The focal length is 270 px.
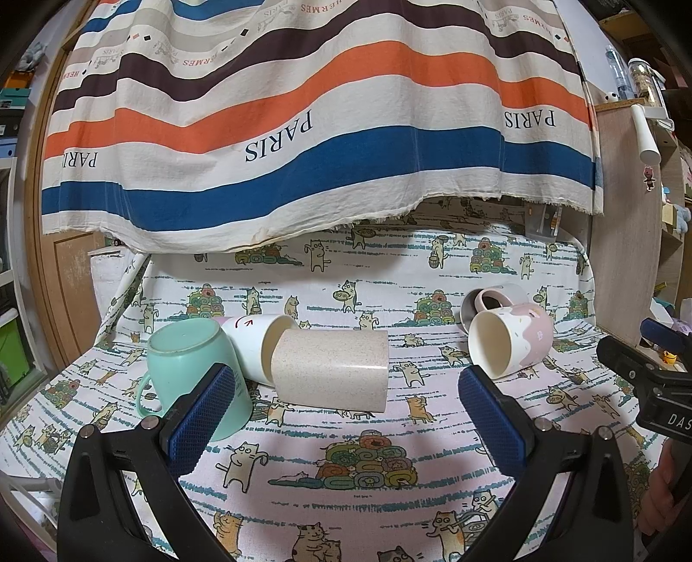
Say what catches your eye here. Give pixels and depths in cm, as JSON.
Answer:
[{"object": "beige cup", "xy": [331, 368], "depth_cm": 21.6}, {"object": "mint mug", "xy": [190, 368], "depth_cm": 17.1}, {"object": "pink mug", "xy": [510, 342], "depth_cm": 23.5}, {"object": "white cup", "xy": [255, 346], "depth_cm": 23.6}, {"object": "grey cup", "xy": [504, 298], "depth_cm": 31.8}]

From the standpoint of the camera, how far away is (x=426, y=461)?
0.174 meters

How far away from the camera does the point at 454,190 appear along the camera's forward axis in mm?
360

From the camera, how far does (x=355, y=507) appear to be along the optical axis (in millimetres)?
136

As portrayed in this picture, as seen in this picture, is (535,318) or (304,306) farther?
(304,306)

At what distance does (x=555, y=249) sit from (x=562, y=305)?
126 millimetres

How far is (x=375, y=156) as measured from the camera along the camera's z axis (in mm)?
283

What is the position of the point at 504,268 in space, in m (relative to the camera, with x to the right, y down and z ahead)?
(0.294, -0.038, 0.426)

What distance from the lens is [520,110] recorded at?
34.9cm

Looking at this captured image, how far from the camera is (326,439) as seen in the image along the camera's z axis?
0.664 ft

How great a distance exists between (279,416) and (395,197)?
0.272 metres

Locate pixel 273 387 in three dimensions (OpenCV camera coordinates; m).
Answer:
(-0.078, 0.108, 0.268)

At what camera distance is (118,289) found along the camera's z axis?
0.340m

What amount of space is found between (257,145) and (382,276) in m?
0.284

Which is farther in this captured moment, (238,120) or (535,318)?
(238,120)

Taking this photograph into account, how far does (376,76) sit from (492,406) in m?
0.359

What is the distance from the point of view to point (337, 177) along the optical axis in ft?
0.952

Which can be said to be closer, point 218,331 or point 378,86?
point 218,331
